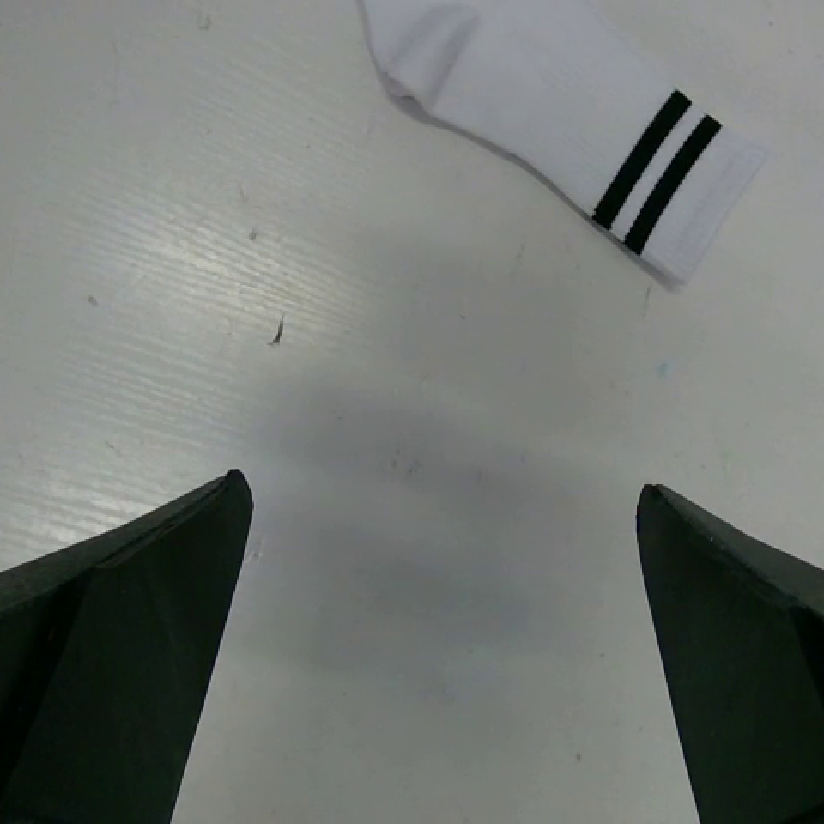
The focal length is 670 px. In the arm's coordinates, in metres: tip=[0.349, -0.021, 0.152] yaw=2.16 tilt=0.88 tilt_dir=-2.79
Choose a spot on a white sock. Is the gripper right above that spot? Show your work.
White sock: at (531, 76)
Where the gripper would land: (366, 446)
Error right in the picture: about 0.066 m
Error up in the picture: about 0.157 m
Picture right, in the arm's axes = (cos(yaw), sin(yaw)) = (cos(2.16), sin(2.16)) = (-0.556, 0.831)
Picture up, in the arm's axes = (-sin(yaw), cos(yaw)) = (-0.831, -0.556)
Move = error right * picture right + error up * picture up = 0.066 * (-0.556, 0.831) + 0.157 * (-0.831, -0.556) = (-0.167, -0.032) m
Target = tip + move = (0.349, -0.021) + (-0.167, -0.032) = (0.182, -0.053) m
Length of the move = sqrt((-0.167)^2 + (-0.032)^2) = 0.170 m
Lined up (within 0.02 m)? 0.170 >= 0.02, so no
